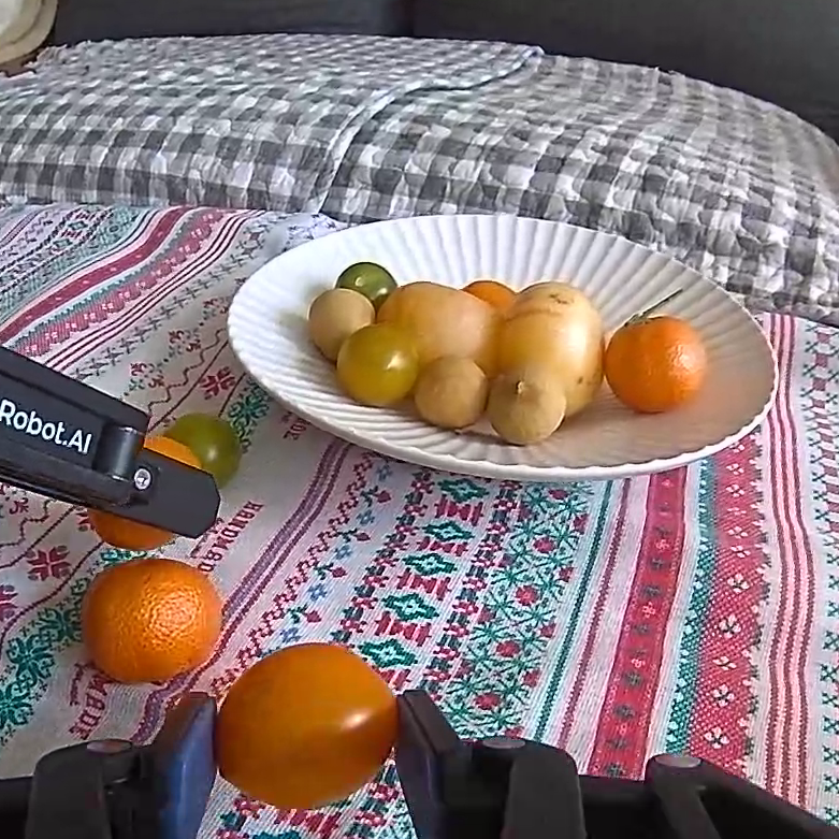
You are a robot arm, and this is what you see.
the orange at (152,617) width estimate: 1.4 inches
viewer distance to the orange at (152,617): 7.8 inches
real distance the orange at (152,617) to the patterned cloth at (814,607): 7.7 inches
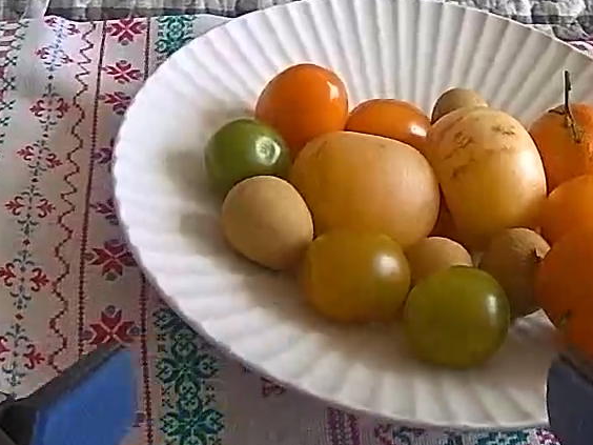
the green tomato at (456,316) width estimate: 1.2 inches
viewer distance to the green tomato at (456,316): 8.3 inches
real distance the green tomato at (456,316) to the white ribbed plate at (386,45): 6.0 inches
